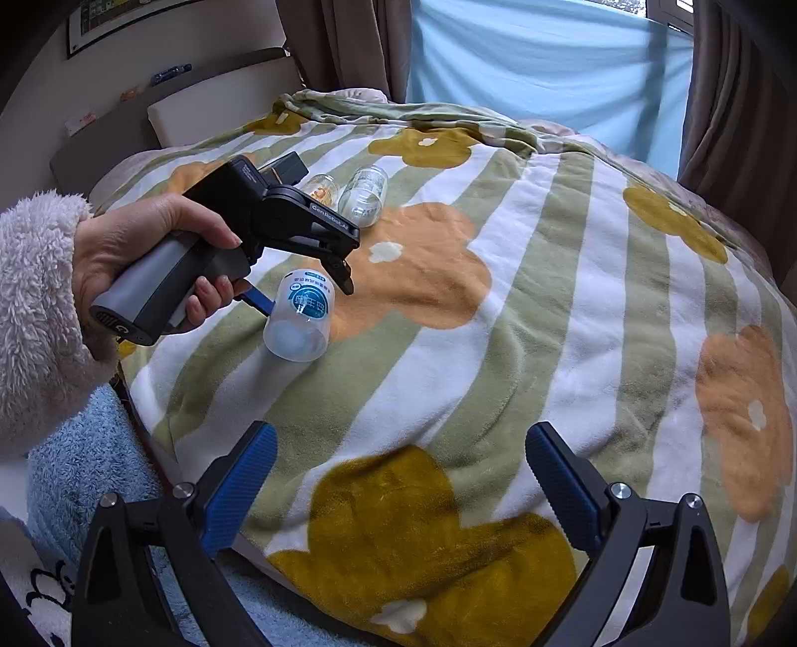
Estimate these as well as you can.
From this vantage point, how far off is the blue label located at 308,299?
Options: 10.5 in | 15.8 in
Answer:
10.5 in
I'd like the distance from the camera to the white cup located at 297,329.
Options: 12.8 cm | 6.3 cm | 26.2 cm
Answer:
26.2 cm
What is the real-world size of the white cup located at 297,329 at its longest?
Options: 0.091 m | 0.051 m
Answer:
0.091 m
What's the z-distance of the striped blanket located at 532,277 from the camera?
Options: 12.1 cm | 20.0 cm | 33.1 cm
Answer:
33.1 cm
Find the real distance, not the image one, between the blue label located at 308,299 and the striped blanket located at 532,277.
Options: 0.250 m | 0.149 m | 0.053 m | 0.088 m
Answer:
0.250 m
